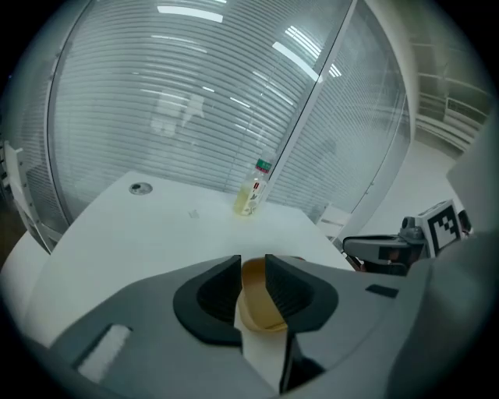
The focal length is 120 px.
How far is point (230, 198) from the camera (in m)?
0.421
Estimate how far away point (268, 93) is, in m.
0.314
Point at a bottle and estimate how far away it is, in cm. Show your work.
Position in the image: (250, 194)
Edges: (241, 214), (268, 152)
Apparent size = √((268 − 241)² + (214 − 152)²) = 68 px
Actual size ≈ 18.7 cm
Distance = focal length × actual size / apparent size = 120 × 18.7 / 68 = 33.0 cm
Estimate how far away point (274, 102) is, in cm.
33.5
